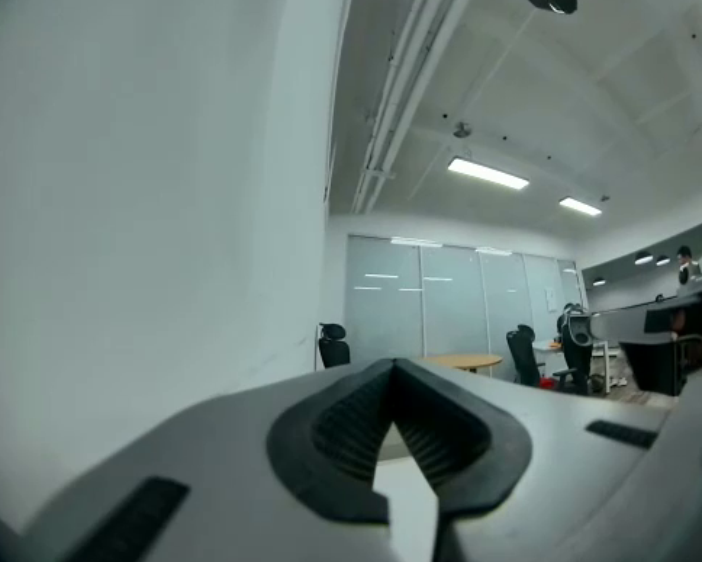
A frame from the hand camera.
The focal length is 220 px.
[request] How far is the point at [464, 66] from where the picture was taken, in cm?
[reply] 142.1 cm
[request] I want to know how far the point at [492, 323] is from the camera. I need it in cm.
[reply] 274.9 cm
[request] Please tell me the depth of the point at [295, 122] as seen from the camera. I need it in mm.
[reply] 383 mm
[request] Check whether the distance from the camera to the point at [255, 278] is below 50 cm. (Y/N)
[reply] Y
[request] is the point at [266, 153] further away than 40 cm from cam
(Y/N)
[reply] N
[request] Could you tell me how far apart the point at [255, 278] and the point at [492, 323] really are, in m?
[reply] 3.312 m
